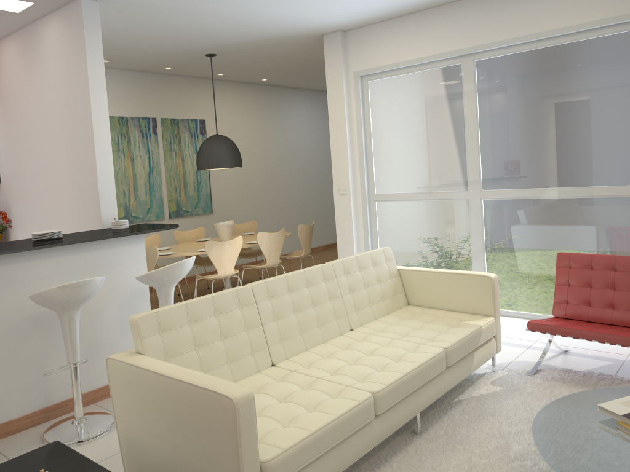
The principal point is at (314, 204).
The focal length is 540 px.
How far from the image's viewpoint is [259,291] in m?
3.32

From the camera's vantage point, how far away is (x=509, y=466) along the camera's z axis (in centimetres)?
279

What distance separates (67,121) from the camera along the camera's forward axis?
4953 millimetres

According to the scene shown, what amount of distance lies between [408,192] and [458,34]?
5.68ft

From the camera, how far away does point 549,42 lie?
4973mm

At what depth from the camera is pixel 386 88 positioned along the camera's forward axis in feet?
20.2

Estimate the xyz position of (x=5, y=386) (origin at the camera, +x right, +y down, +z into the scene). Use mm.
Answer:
(-2010, 1191, 3541)

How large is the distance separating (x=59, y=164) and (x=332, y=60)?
3185mm

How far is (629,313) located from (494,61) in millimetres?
2665

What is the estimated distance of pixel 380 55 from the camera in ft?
19.9

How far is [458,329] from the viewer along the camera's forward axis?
146 inches

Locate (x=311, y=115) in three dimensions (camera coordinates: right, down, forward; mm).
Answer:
(-78, -1727, 10673)

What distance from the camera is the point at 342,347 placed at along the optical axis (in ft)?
11.6

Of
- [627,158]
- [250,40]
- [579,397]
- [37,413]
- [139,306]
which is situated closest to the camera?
[579,397]

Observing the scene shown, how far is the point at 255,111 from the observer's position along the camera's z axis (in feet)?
31.3

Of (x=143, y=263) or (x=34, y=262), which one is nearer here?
(x=34, y=262)

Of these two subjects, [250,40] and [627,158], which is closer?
[627,158]

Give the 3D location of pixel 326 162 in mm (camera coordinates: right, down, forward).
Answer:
(243, -838, 11036)

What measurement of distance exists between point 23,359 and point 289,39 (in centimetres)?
452

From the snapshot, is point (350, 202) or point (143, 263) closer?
point (143, 263)

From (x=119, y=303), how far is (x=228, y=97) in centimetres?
554

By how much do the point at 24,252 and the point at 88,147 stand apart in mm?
1383

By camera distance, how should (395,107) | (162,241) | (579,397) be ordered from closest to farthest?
(579,397) < (395,107) < (162,241)
